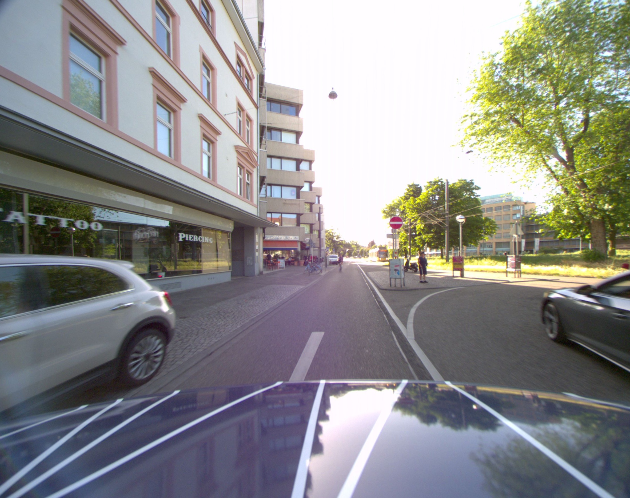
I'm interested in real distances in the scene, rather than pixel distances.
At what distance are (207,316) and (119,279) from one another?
4021mm

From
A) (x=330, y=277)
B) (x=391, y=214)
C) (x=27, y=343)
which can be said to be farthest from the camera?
(x=391, y=214)

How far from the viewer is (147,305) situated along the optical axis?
3230 millimetres

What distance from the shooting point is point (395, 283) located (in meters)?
12.9

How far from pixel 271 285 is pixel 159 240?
5.78 m

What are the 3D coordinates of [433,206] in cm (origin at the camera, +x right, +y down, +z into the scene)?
(1712, -614, 3473)

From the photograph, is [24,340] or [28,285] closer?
[24,340]

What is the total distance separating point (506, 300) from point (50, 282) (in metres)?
10.5

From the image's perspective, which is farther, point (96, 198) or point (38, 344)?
point (96, 198)

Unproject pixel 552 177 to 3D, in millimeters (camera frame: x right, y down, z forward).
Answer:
(19593, -5891, 19570)

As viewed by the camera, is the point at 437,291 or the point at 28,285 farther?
the point at 437,291

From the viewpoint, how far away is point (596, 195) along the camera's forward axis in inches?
720

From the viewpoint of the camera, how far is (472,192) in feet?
148

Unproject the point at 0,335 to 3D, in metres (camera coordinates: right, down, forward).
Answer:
(-2.37, 0.66, 1.90)

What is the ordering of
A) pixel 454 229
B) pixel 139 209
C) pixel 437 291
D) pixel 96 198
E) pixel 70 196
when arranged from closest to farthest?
1. pixel 70 196
2. pixel 96 198
3. pixel 139 209
4. pixel 437 291
5. pixel 454 229

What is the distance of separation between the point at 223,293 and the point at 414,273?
15094 mm

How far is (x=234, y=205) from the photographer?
14713 mm

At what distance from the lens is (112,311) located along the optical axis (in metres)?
2.77

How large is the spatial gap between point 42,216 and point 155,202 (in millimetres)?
5964

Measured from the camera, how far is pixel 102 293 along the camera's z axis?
2781 millimetres

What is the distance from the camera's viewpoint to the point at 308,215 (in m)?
45.0

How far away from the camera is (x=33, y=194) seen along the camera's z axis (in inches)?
217

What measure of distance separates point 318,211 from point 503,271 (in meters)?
40.6
